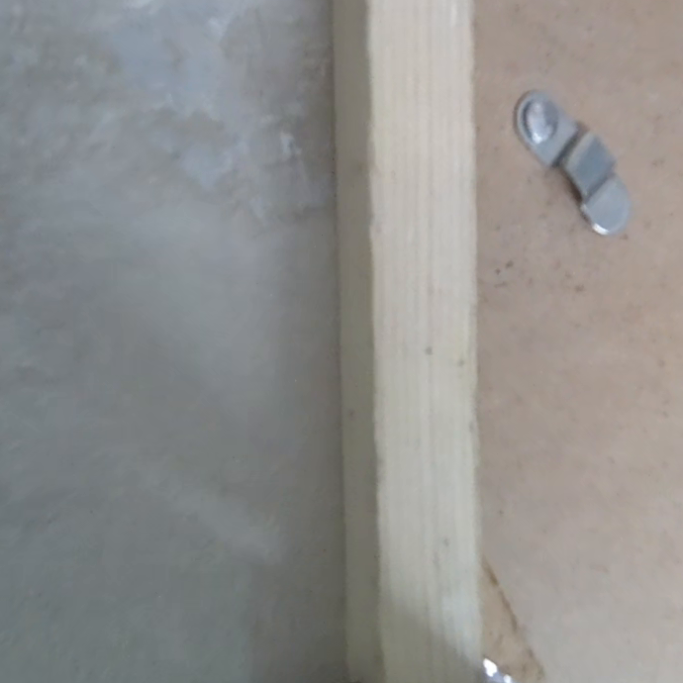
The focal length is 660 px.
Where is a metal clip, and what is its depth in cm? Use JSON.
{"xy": [555, 134], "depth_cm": 10.3}
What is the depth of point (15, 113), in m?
0.087
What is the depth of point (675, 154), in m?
0.110
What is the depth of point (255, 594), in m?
0.098
